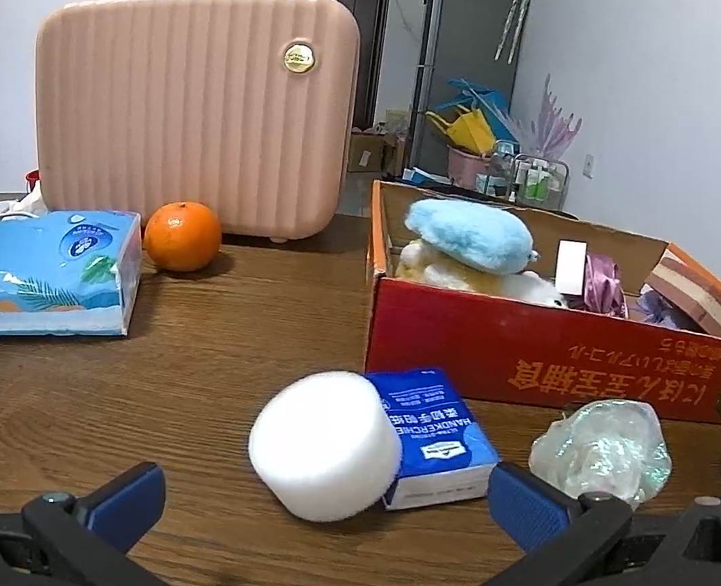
Let me know how far beyond pixel (x=367, y=554) pixel (x=692, y=3) sits along the viewing direction. Measure in inches.
Answer: 33.7 in
What is the distance between the camera and pixel (x=547, y=520) in inches?
Answer: 4.0 in
From this vantage point, how far off is pixel (x=317, y=34) in inches?
Answer: 15.0 in
Farther one, pixel (x=43, y=5) or pixel (x=43, y=365)?
Answer: pixel (x=43, y=5)
Tell me the distance between the camera and pixel (x=683, y=41). Measure in inches.
Answer: 44.2 in
